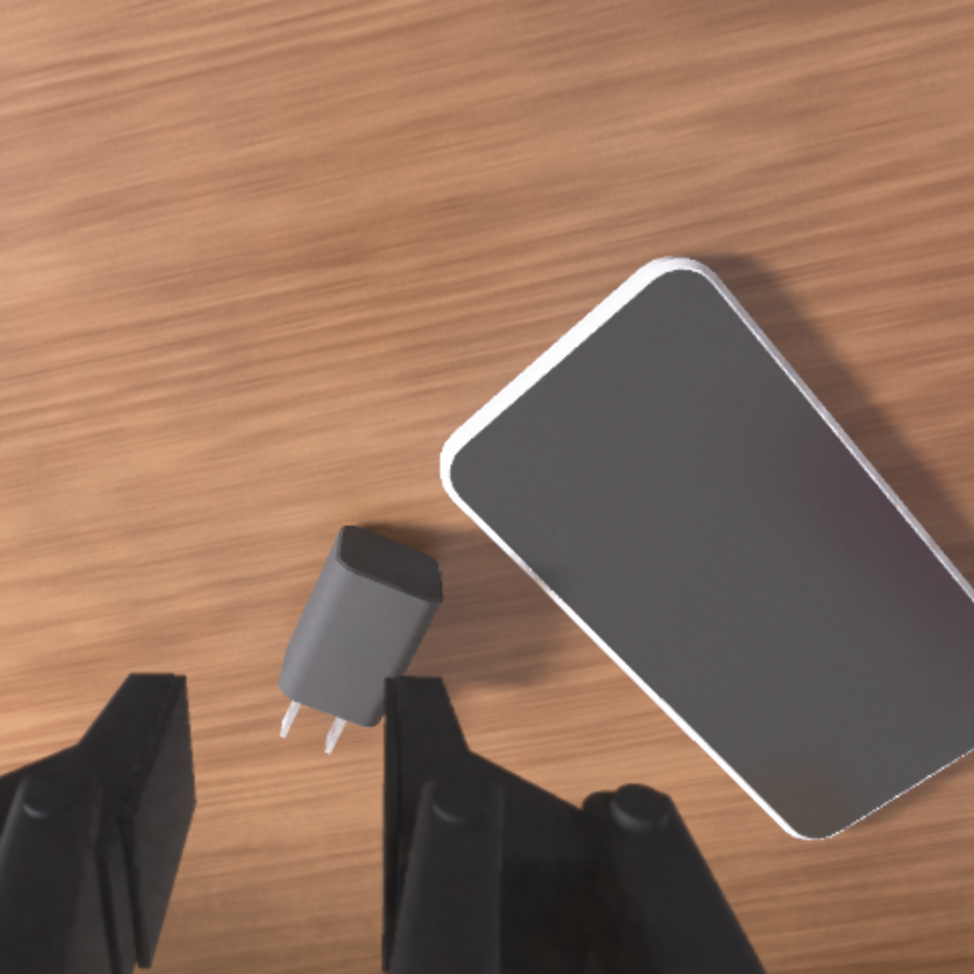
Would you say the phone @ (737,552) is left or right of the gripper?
Right
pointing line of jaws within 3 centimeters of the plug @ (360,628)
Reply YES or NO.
NO
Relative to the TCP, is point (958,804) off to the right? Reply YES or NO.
YES
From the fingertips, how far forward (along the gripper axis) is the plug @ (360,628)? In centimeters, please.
~10.1 centimeters
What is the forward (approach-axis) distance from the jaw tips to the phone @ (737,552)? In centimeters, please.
~11.6 centimeters
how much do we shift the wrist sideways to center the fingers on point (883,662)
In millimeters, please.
Right: 139 millimeters
